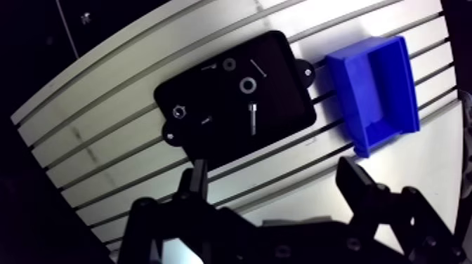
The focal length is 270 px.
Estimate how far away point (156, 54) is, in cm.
36.2
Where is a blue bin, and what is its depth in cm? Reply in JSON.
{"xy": [376, 91], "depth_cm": 38.4}
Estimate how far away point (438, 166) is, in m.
0.432
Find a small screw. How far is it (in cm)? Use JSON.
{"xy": [206, 121], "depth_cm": 38.9}
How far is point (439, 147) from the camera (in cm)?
41.4
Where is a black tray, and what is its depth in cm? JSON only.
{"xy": [281, 105], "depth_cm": 38.9}
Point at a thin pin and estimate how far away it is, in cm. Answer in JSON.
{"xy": [258, 69], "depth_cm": 36.5}
